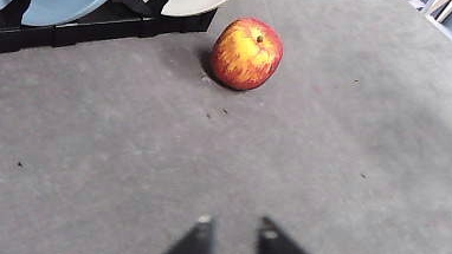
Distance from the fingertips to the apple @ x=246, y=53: 43 cm.
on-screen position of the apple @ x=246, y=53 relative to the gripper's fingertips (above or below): Above.
